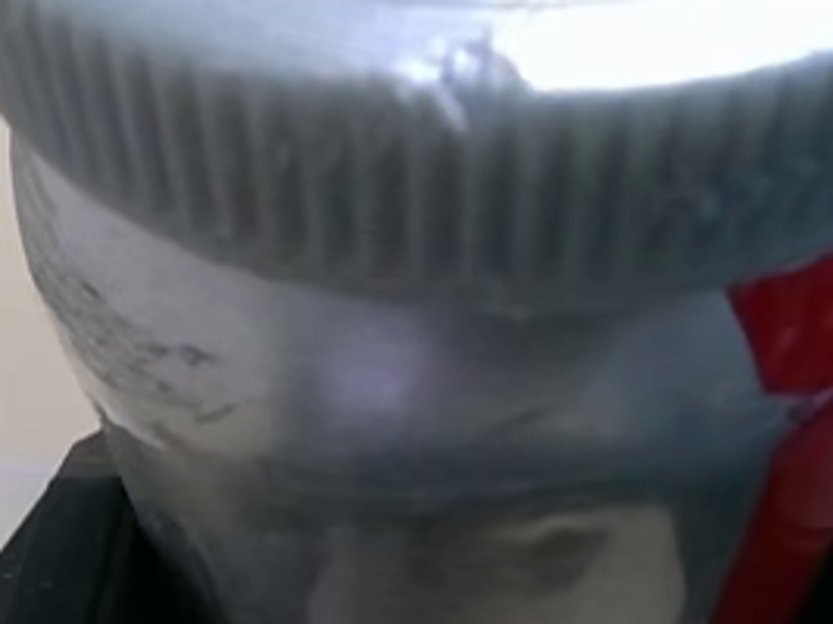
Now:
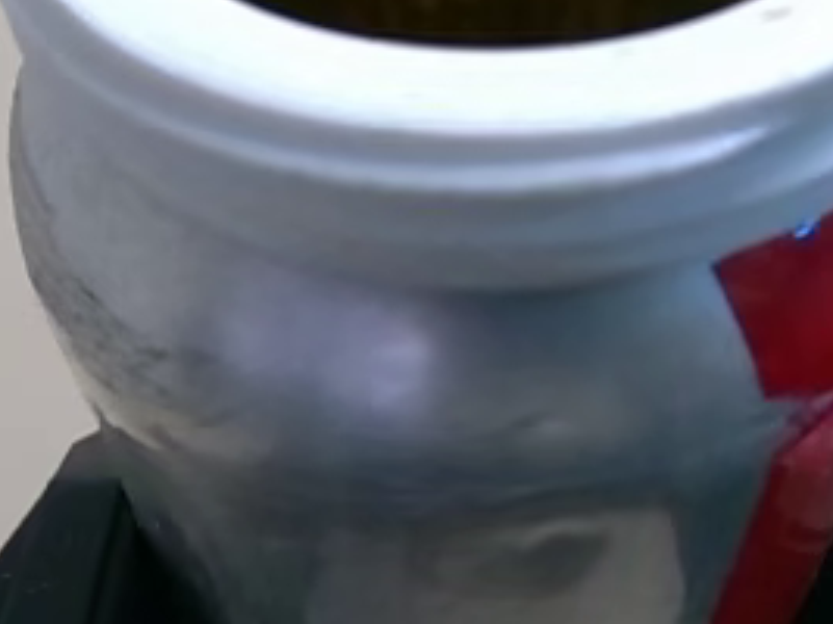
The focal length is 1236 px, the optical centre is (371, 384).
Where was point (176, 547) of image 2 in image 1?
on the gripper
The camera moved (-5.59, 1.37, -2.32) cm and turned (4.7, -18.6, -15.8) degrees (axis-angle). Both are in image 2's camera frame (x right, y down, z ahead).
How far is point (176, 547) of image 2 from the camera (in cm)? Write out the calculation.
Match in image 1: it moves with the camera, so can't triangulate
Estimated depth ≈ 8.7 cm
